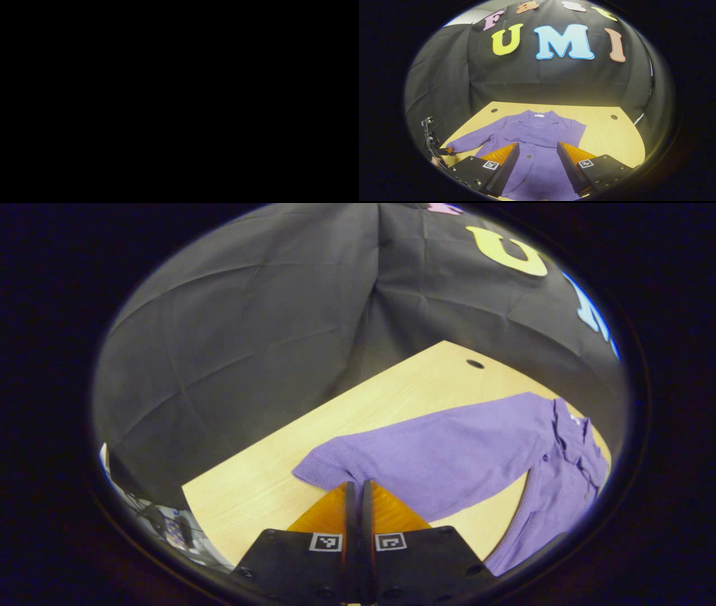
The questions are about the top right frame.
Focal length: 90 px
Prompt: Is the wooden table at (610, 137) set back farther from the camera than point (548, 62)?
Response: no

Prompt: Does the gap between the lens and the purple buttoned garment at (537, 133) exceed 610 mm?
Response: no

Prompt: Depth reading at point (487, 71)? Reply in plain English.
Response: Point (487, 71) sits about 649 mm away.

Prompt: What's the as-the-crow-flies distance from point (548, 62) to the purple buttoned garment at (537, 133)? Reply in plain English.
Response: The distance is about 453 mm.

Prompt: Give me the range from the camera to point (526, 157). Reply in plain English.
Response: Looks like 264 mm.

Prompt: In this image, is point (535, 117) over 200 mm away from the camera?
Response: yes

